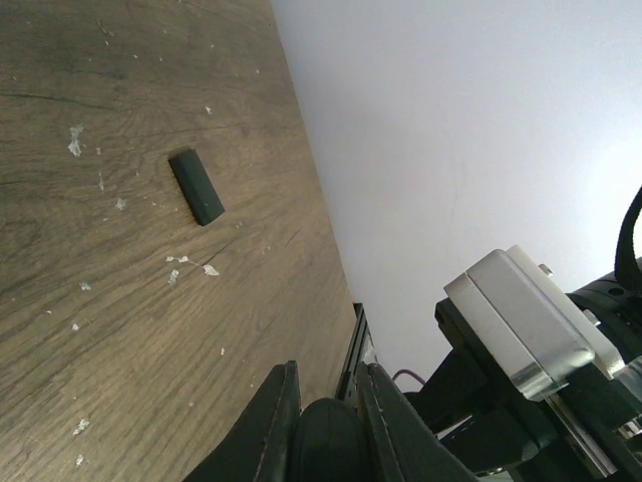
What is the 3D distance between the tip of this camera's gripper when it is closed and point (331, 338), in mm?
543

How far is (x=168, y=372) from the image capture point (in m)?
0.28

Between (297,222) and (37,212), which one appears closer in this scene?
(37,212)

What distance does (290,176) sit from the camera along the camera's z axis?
581 millimetres

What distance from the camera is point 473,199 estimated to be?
2.390 feet

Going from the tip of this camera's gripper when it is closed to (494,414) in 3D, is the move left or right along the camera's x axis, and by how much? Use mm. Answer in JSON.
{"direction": "right", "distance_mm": 69}

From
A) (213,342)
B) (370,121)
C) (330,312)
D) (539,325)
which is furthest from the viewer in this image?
(370,121)

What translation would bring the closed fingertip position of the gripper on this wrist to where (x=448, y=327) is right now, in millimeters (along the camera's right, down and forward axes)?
(59, 5, 93)

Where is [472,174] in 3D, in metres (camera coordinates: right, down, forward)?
(0.269, -0.128, 0.714)

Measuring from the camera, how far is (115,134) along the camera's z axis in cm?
26.9

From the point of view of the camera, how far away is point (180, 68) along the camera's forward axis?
35.8 cm

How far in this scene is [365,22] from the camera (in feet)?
2.17

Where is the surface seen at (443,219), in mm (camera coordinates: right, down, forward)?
(228, -48, 753)

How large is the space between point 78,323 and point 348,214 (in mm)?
605

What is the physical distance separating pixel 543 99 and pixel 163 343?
681 mm

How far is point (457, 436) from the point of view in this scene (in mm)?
161

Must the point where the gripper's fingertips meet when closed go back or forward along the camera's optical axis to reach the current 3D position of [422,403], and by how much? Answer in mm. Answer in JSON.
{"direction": "forward", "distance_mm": 78}

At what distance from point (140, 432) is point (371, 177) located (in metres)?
0.60

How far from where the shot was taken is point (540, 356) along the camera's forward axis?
0.11m

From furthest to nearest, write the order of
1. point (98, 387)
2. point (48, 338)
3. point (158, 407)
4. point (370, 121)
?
point (370, 121)
point (158, 407)
point (98, 387)
point (48, 338)

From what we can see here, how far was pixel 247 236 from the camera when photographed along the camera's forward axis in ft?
1.38

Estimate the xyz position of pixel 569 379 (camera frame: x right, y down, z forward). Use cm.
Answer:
(6.9, 3.8, 10.9)

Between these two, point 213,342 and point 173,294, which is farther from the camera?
point 213,342

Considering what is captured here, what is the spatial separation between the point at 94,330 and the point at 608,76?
0.77m

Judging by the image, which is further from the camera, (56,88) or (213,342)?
(213,342)

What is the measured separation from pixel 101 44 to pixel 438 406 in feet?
1.02

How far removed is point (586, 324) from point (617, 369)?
13 millimetres
